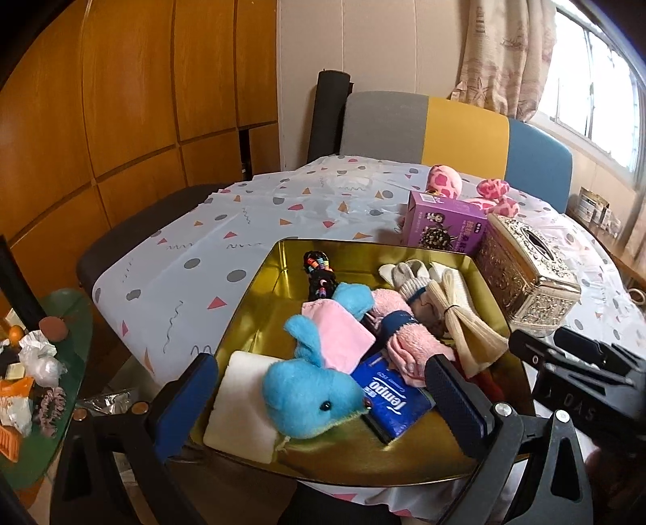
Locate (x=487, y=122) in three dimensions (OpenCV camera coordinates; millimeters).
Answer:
(704, -677, 709)

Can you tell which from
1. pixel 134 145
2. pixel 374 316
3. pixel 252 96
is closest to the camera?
pixel 374 316

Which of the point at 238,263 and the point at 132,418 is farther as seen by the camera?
the point at 238,263

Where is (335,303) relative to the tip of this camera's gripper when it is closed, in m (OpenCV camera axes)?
(0.013, -0.017, 0.078)

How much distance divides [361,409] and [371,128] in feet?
3.670

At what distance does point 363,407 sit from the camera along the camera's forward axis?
15.2cm

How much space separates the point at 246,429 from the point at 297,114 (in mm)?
1568

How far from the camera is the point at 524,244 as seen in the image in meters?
0.240

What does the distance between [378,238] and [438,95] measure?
1.091 m

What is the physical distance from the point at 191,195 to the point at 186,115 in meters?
0.408

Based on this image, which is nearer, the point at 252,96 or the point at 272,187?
the point at 272,187

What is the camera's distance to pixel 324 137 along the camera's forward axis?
1.091 m

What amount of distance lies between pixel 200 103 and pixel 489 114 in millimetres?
1235

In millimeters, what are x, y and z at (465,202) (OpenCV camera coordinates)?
(229, -125, 331)

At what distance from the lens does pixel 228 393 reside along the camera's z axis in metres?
0.187

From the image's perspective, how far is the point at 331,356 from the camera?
0.582 feet

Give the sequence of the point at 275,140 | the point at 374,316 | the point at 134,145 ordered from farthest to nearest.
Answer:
the point at 275,140
the point at 134,145
the point at 374,316

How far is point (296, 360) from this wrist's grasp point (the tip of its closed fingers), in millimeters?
42

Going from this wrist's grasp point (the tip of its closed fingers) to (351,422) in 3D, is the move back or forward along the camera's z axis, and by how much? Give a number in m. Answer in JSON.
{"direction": "forward", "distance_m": 0.061}

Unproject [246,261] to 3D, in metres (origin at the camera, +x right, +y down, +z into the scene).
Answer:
(-0.121, -0.033, 0.389)

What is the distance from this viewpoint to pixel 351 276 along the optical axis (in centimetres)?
34.6

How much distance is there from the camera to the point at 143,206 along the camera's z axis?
699 millimetres

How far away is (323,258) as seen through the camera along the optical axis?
303mm

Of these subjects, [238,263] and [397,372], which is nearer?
[397,372]

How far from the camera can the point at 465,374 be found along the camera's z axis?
18.8cm

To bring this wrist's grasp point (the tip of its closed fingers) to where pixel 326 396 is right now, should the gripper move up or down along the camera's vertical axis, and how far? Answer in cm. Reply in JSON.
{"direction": "down", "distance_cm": 4.0}

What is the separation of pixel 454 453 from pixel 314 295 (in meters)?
0.220
